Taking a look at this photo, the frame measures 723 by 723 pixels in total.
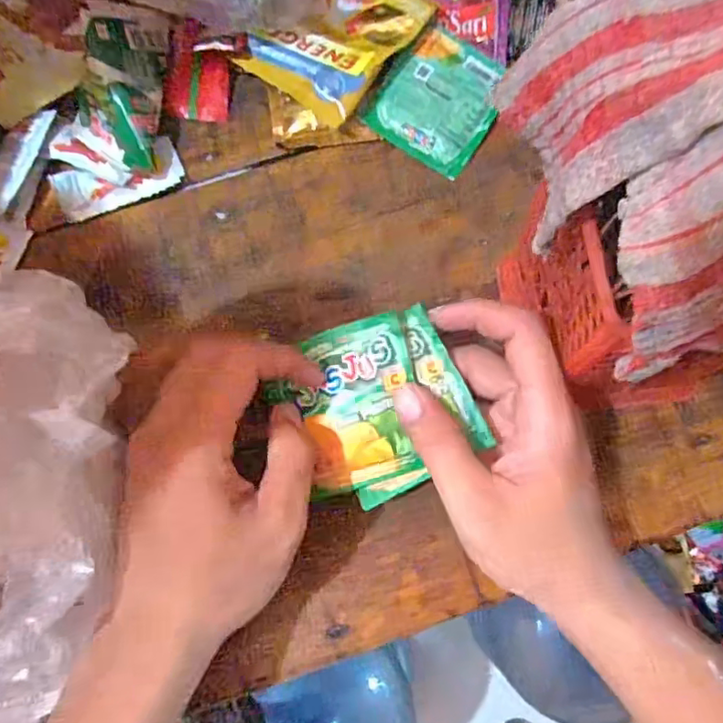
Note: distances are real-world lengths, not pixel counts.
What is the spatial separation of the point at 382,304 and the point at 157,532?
0.173 m

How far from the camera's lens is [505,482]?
251mm

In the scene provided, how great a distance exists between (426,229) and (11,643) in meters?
0.282

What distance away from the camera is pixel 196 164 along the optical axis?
375 millimetres

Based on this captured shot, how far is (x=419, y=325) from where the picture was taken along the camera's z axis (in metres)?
0.290

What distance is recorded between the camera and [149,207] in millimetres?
369

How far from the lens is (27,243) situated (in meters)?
0.362

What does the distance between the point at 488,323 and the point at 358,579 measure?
5.85 inches

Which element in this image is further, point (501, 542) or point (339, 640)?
point (339, 640)

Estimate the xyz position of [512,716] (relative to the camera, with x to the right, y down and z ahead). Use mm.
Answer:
(268, 631, 1043)

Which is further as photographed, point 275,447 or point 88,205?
point 88,205

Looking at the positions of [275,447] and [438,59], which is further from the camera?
[438,59]

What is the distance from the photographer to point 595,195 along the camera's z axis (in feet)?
0.584

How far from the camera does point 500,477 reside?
10.00 inches

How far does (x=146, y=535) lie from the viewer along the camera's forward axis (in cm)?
24.5

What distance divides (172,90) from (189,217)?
88 millimetres

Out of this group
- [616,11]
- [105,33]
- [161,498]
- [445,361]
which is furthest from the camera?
[105,33]

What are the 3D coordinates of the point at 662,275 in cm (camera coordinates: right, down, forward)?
(8.0, -2.3, 15.5)

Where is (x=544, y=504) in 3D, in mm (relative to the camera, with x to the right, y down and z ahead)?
(76, 60, 244)

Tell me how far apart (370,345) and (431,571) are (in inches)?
4.81

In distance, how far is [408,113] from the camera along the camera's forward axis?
369 mm

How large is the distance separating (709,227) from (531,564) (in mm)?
158

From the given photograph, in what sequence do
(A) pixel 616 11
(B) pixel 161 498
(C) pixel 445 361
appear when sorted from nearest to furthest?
1. (A) pixel 616 11
2. (B) pixel 161 498
3. (C) pixel 445 361
